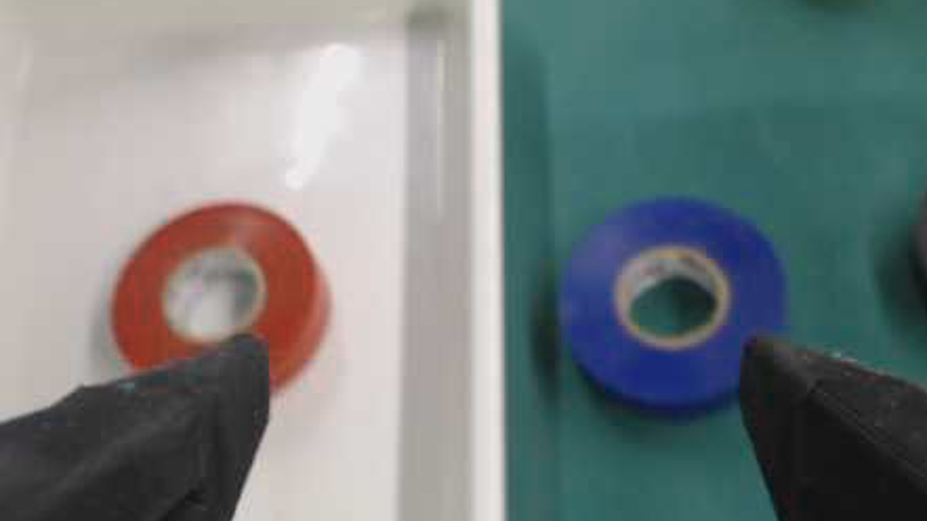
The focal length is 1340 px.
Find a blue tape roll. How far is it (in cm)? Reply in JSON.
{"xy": [661, 240], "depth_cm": 45.0}
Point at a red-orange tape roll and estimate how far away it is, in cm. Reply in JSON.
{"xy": [225, 272], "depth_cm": 47.9}
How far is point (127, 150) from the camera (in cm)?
52.1
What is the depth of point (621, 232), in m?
0.454
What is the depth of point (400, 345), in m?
0.468
